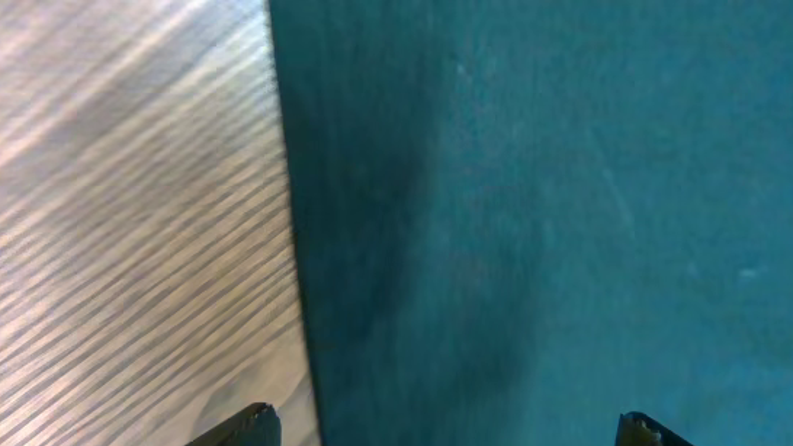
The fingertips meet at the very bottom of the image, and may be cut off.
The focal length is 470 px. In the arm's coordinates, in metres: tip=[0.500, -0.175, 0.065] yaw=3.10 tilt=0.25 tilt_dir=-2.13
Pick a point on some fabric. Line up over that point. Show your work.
Fabric: pixel (602, 183)
Spot straight below the gripper: (421, 308)
Error right in the picture ≈ 0.062 m
Error up in the picture ≈ 0.044 m
Picture right, in the arm's axes = (cos(yaw), sin(yaw)) = (cos(3.10), sin(3.10)) = (-0.999, 0.042)
Picture up, in the arm's axes = (-sin(yaw), cos(yaw)) = (-0.042, -0.999)
Move = error right * picture right + error up * picture up = 0.062 * (-0.999, 0.042) + 0.044 * (-0.042, -0.999) = (-0.064, -0.041) m
New position = tip + move = (0.500, -0.175) + (-0.064, -0.041) = (0.436, -0.216) m
Distance to move = sqrt((-0.064)^2 + (-0.041)^2) = 0.076 m
Lined up to begin with (within 0.02 m)? 0.076 >= 0.02, so no
